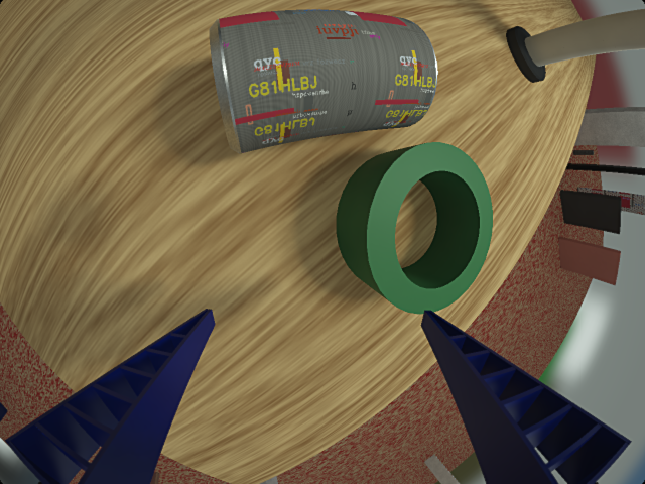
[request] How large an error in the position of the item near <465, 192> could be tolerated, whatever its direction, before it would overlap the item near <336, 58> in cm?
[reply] 1.3
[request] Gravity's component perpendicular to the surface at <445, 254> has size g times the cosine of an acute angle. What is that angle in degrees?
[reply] 90
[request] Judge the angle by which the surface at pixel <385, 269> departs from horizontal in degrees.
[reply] 0
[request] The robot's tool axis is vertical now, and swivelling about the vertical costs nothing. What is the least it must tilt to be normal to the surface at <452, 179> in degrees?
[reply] 90
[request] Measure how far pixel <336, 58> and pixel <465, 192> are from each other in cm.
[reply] 12.5
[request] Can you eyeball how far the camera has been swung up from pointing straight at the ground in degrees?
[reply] 20
